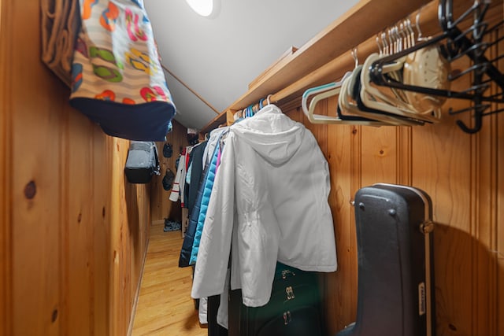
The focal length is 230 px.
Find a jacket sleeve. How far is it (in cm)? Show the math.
Position in the image: (217, 230)
Edge pixels: (206, 296), (231, 134)
Size in pixels = √((231 - 206)² + (296 - 134)²) = 164 px
True size ≈ 64.9 cm
Distance from the camera = focal length × true size / size in pixels = 230 × 64.9 / 164 = 91.0 cm
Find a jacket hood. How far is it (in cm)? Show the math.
Position in the image: (271, 134)
Edge pixels: (238, 122), (300, 145)
Size in pixels = √((300 - 238)² + (145 - 122)²) = 66 px
True size ≈ 29.8 cm
Distance from the camera = focal length × true size / size in pixels = 230 × 29.8 / 66 = 103.8 cm
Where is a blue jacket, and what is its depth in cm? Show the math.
Position in the image: (205, 204)
Edge pixels: (190, 264), (217, 142)
Size in pixels = √((217 - 190)² + (264 - 142)²) = 125 px
True size ≈ 55.5 cm
Distance from the camera = focal length × true size / size in pixels = 230 × 55.5 / 125 = 102.1 cm
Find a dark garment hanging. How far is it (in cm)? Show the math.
Position in the image: (192, 222)
Edge pixels: (182, 267), (206, 164)
Size in pixels = √((206 - 182)² + (267 - 164)²) = 106 px
True size ≈ 50.7 cm
Distance from the camera = focal length × true size / size in pixels = 230 × 50.7 / 106 = 110.0 cm
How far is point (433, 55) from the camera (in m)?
0.52
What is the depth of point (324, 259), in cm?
100.2
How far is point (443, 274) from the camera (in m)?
0.70
